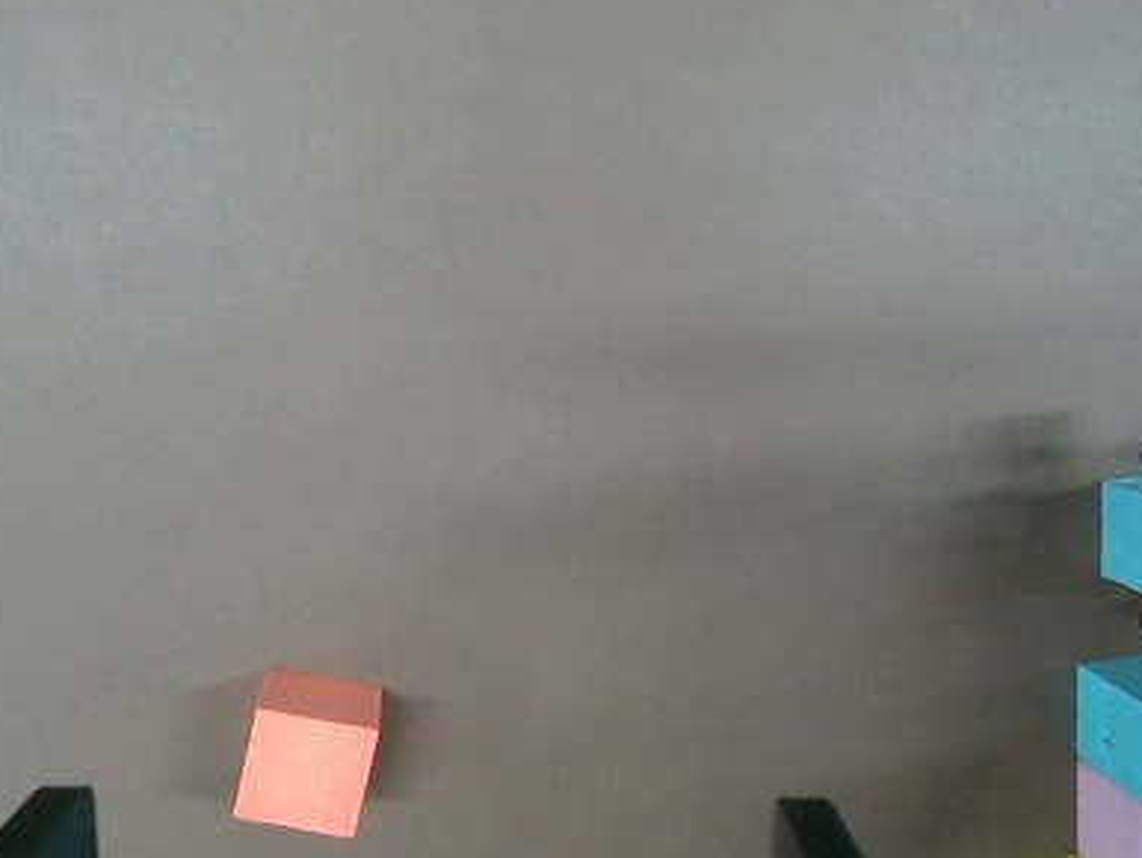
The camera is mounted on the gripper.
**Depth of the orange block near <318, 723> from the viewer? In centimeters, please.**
Roughly 57.3cm

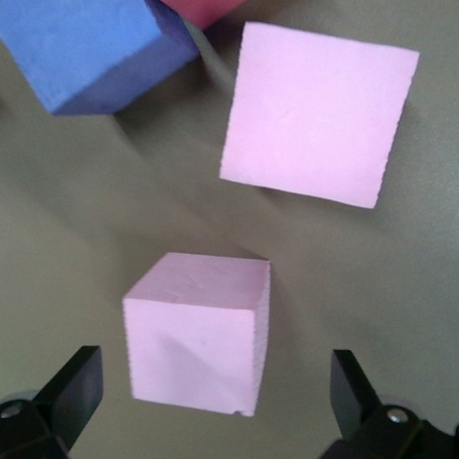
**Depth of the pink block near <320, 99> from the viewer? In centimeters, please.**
Roughly 14.6cm

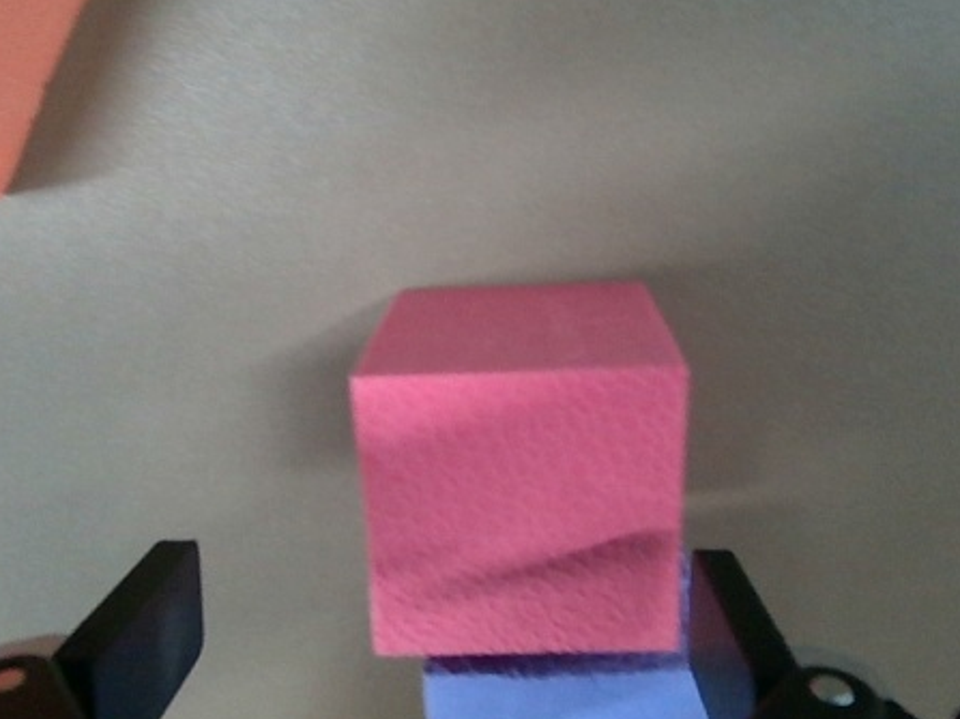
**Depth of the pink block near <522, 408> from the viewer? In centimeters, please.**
Roughly 15.1cm

